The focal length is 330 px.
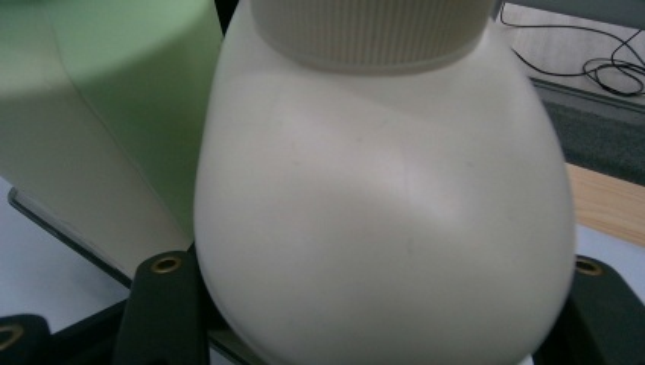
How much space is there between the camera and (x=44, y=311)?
219 mm

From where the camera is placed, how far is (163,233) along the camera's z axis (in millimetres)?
108

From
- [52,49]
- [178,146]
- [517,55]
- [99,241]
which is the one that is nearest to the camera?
[52,49]

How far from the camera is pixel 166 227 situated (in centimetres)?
10.8

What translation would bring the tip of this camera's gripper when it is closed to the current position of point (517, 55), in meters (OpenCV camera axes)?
(0.878, -0.580, 1.373)

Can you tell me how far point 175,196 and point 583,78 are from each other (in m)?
1.799

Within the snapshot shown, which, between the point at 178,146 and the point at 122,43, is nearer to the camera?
the point at 122,43

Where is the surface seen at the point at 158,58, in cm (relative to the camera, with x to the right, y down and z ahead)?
(-3.9, -2.9, 7.8)

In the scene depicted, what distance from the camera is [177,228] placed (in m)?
0.108

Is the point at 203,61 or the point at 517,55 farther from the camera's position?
the point at 517,55

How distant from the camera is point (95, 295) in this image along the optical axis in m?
0.225

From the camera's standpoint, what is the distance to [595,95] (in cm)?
133.4

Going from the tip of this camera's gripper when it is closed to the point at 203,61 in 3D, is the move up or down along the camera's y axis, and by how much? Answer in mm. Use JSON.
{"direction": "up", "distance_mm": 37}

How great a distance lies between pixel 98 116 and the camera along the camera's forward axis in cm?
7.6

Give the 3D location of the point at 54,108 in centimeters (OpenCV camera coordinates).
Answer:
(-5.8, -1.6, 7.1)

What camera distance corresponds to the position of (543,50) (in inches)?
60.01

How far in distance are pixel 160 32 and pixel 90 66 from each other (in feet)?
0.057

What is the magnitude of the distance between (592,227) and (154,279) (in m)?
0.326

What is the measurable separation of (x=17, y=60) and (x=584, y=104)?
5.516 ft

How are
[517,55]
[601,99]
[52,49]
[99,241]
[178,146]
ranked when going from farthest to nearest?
[517,55], [601,99], [99,241], [178,146], [52,49]

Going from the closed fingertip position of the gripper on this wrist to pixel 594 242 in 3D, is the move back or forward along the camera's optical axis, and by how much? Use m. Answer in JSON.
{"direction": "forward", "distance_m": 0.132}

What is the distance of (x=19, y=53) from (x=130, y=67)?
0.068 ft

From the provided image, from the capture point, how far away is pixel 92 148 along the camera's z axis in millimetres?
82

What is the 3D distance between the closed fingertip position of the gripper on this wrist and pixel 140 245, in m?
0.072

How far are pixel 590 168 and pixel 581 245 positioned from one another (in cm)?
114.0

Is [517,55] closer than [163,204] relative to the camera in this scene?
No

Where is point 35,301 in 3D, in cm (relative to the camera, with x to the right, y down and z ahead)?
(-19.4, 8.1, 22.3)
